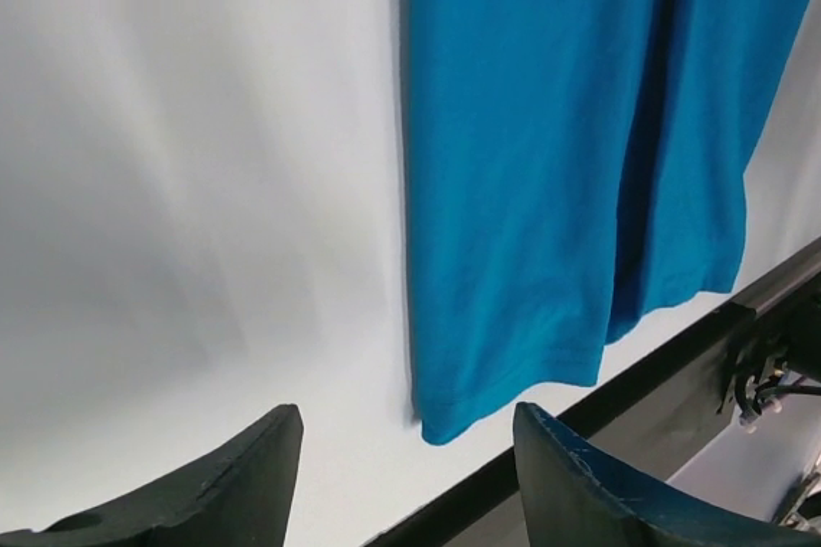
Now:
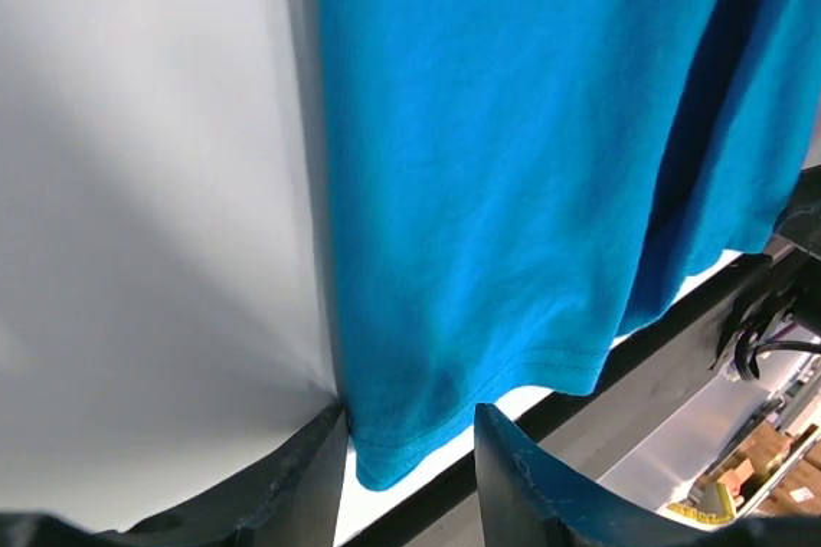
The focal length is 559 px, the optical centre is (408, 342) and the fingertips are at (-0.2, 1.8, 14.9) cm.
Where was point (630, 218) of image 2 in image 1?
[603, 244]
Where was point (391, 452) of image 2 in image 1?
[448, 409]
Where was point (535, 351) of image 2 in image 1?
[548, 351]
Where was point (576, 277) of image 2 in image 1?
[571, 290]
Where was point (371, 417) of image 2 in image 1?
[434, 378]
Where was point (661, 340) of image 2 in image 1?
[664, 375]
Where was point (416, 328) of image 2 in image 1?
[464, 313]
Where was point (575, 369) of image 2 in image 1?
[580, 364]
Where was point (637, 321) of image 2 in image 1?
[622, 329]
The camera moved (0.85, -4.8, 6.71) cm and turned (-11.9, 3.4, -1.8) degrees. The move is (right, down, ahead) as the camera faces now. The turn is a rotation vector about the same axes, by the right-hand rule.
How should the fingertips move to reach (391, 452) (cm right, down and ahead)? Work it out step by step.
Same point in image 1: (448, 409)
Lens distortion: small
With the camera's turn undone = (448, 409) rotated by (11.9, -3.4, 1.8) degrees = (414, 293)
Disparity in y = 293 − 452 = -159 px
Pixels from centre = 293 − 342 = -49 px
Depth = (focal length × move down − pixels from centre × move ahead) ÷ disparity = (559 × (-4.8) − (-49) × 6.71) ÷ (-159) = (-2683.2 − (-328.79)) ÷ (-159) = -2354.41 ÷ (-159) = 14.8 cm
Right of the camera = (x − centre x) × depth ÷ focal length = (391 − 408) × 14.8 ÷ 559 = -0.5 cm
Down from the camera = (y − centre y) × depth ÷ focal length = (452 − 342) × 14.8 ÷ 559 = 2.9 cm
From the fingertips = (right, down, depth) − fingertips = (-0.5, 2.9, 14.8) − (-0.2, 1.8, 14.9) = (-0.3, 1.1, -0.1) cm
If I closed now, would that point be between the fingertips? yes
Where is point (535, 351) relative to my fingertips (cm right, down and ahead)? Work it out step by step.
Same point in image 1: (548, 351)
Lens distortion: small
With the camera's turn undone = (548, 351) rotated by (11.9, -3.4, 1.8) degrees = (517, 238)
Disparity in y = 238 − 351 = -113 px
Pixels from centre = 238 − 342 = -104 px
Depth = (focal length × move down − pixels from centre × move ahead) ÷ disparity = (559 × (-4.8) − (-104) × 6.71) ÷ (-113) = (-2683.2 − (-697.84)) ÷ (-113) = -1985.36 ÷ (-113) = 17.6 cm
Right of the camera = (x − centre x) × depth ÷ focal length = (535 − 408) × 17.6 ÷ 559 = 4.0 cm
Down from the camera = (y − centre y) × depth ÷ focal length = (351 − 342) × 17.6 ÷ 559 = 0.3 cm
From the fingertips = (right, down, depth) − fingertips = (4.0, 0.3, 17.6) − (-0.2, 1.8, 14.9) = (4.2, -1.5, 2.7) cm
If I closed now, would that point be between the fingertips? no
